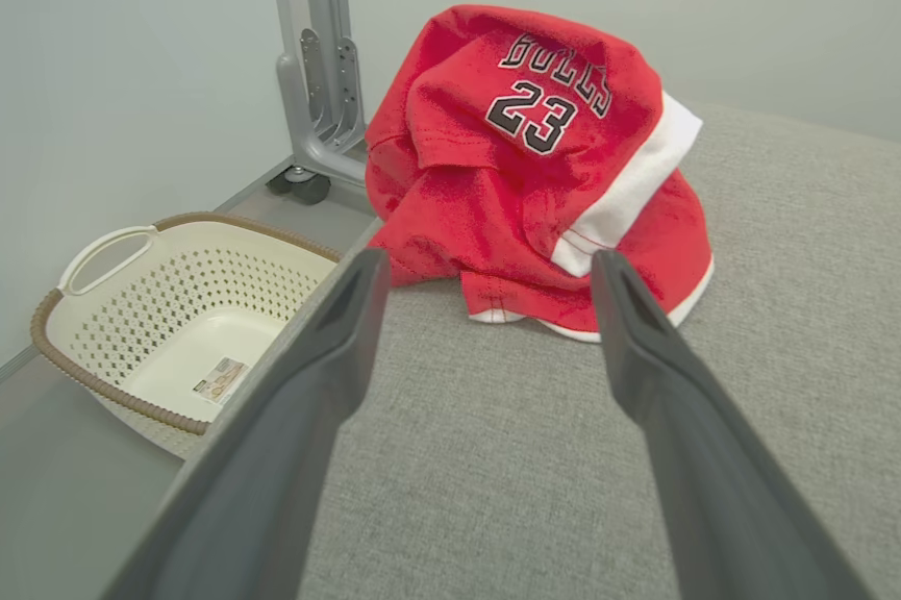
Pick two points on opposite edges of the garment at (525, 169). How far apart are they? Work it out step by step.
Physical span ≈ 17.3 cm
Edges: (368, 141), (698, 201)
Apparent span = √((698 - 368)² + (201 - 141)²) = 335 px
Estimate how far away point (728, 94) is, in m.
0.711
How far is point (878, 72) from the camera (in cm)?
62.9
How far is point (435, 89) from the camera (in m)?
0.243
